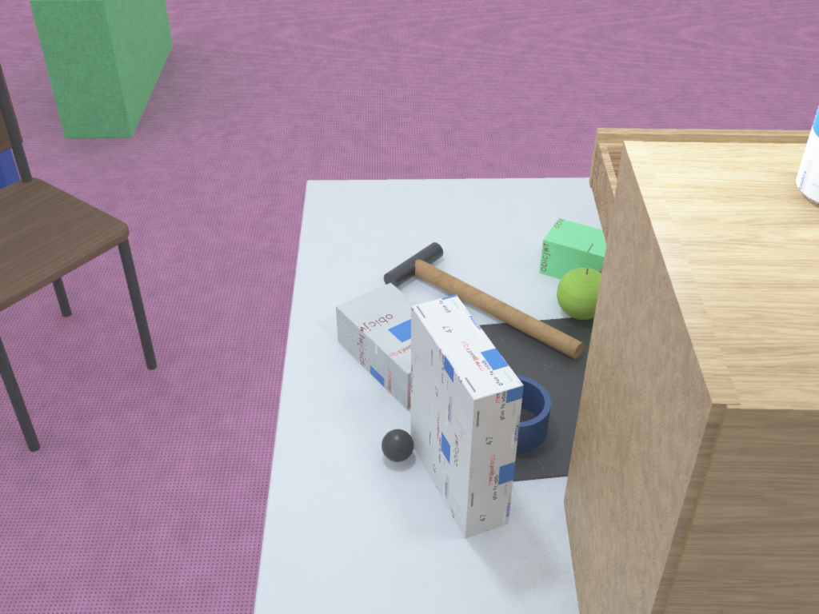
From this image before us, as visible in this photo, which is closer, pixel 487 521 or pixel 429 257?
pixel 487 521

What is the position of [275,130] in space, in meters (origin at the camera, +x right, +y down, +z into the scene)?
(-0.530, -0.697, 3.618)

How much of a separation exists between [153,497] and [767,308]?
184.9 centimetres

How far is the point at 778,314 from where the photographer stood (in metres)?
0.596

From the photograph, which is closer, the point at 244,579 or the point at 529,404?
the point at 529,404

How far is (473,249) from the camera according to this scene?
4.838ft

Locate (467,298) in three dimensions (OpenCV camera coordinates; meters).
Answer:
(0.085, -0.012, 1.345)

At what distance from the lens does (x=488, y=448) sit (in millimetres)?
949

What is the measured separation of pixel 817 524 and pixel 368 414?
0.671 meters

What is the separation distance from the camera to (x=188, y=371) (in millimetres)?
2526

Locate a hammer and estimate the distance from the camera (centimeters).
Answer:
(480, 299), 133.2 centimeters

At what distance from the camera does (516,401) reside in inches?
36.30

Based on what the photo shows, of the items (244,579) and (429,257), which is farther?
(244,579)

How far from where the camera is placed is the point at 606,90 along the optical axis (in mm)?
3905

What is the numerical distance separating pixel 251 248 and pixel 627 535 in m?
2.380

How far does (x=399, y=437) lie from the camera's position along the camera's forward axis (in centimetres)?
109.9

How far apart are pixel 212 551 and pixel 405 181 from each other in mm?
986

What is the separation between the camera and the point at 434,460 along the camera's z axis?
1.068 metres
